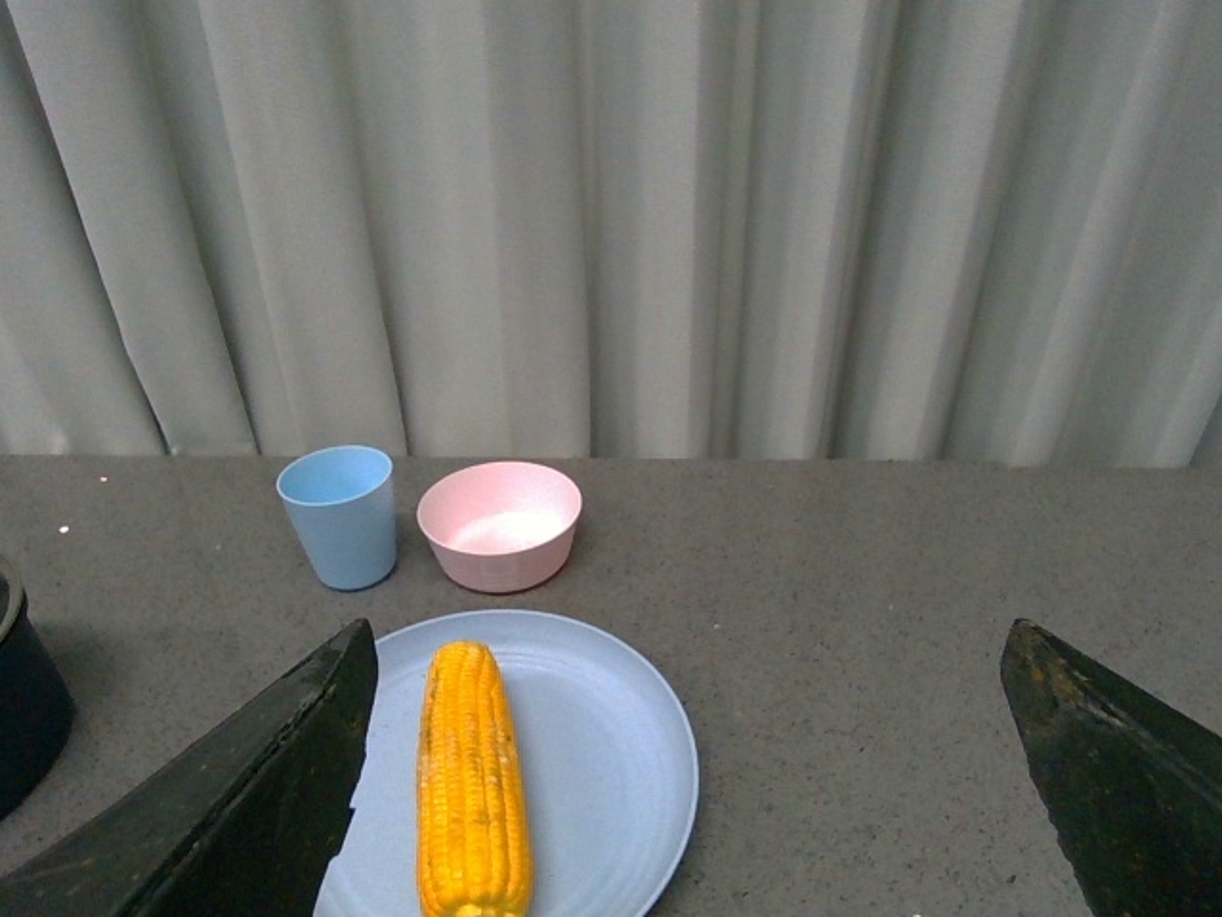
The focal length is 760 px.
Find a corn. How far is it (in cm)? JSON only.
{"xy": [472, 845], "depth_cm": 32.1}
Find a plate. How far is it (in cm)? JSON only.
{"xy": [604, 730], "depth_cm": 42.6}
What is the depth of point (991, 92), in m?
0.548
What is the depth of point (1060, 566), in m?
0.564
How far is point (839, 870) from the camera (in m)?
0.361
